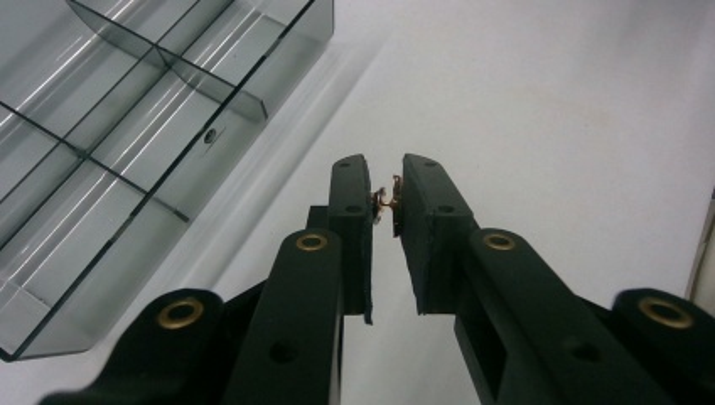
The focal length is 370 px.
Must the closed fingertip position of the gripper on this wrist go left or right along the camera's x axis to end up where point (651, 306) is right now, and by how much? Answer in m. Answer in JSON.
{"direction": "right", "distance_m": 0.038}

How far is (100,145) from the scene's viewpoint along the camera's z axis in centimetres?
17.8

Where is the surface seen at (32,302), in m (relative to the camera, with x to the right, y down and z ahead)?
(-0.140, 0.043, 0.157)

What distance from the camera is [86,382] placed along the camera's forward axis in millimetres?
147

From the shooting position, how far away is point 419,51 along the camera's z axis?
20.6cm

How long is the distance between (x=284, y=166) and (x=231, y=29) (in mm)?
89

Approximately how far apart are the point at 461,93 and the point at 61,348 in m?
0.21

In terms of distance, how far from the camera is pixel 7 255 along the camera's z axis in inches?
6.35

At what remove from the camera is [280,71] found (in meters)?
0.17

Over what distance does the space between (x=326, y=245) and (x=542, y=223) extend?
0.13 m

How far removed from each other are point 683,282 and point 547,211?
6.5 cm

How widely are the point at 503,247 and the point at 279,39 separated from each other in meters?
0.12

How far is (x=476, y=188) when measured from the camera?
0.18m

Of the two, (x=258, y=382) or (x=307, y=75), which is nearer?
(x=258, y=382)

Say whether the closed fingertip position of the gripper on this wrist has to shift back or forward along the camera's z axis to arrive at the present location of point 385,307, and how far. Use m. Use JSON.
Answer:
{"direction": "forward", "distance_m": 0.047}

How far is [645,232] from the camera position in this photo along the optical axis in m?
0.17

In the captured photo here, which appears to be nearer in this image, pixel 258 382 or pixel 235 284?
pixel 258 382

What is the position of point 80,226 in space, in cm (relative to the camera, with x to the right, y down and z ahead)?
(-12.8, 1.1, 16.7)

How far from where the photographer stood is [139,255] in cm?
14.4

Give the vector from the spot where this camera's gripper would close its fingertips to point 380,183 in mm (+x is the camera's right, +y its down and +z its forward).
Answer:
(1, -12, 66)

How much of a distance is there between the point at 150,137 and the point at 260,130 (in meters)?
0.05

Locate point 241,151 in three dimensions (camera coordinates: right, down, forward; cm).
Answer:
(-5.7, -2.6, 18.1)

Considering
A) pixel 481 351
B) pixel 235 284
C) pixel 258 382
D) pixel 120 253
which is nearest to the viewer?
pixel 258 382

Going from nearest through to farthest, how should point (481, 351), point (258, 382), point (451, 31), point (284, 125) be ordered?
point (258, 382) → point (481, 351) → point (284, 125) → point (451, 31)

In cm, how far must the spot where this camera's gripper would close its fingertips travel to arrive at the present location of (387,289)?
6.1

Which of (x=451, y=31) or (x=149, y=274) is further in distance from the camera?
(x=451, y=31)

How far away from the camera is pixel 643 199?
0.18m
